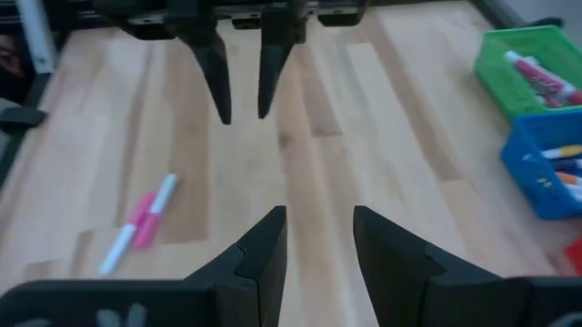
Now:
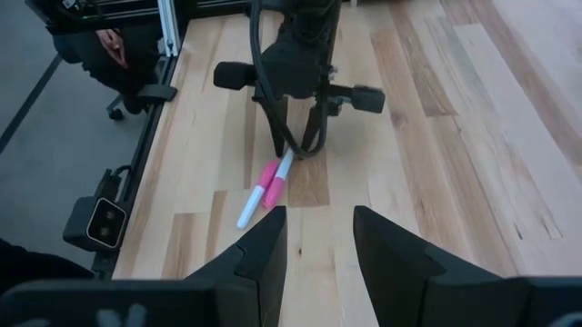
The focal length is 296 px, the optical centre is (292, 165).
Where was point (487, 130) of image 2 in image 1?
[369, 149]
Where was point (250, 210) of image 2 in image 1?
[117, 252]
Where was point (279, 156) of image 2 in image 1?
[157, 188]
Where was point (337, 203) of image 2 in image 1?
[216, 235]
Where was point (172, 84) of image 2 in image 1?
[40, 107]
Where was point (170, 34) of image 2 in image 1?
[41, 48]
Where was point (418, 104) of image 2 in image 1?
[306, 125]
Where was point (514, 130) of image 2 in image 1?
[392, 148]
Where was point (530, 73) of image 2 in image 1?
[409, 91]
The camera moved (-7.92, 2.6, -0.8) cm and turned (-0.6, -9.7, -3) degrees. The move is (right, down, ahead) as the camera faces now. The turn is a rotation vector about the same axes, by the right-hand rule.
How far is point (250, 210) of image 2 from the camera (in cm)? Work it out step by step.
Match in image 1: (117, 252)
Lens distortion: small
Without the rotation = (117, 252) rotated by (0.6, 9.7, 3) degrees = (176, 235)
Shift in x = 176 - 250 = -74 px
Pixels from centre = 176 - 292 = -116 px
Depth = (focal length * move right - pixels from centre * move ahead) / shift = (296 * (-7.92) - (-116) * (-0.8)) / (-74) = (-2344.32 - 92.8) / (-74) = -2437.12 / (-74) = 32.9 cm
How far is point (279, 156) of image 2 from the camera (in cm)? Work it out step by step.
Match in image 1: (157, 188)
Lens distortion: small
Without the rotation = (157, 188) rotated by (0.6, 9.7, 3) degrees = (213, 178)
Shift in x = 213 - 279 = -66 px
Pixels from centre = 213 - 292 = -79 px
Depth = (focal length * move right - pixels from centre * move ahead) / shift = (296 * (-7.92) - (-79) * (-0.8)) / (-66) = (-2344.32 - 63.2) / (-66) = -2407.52 / (-66) = 36.5 cm
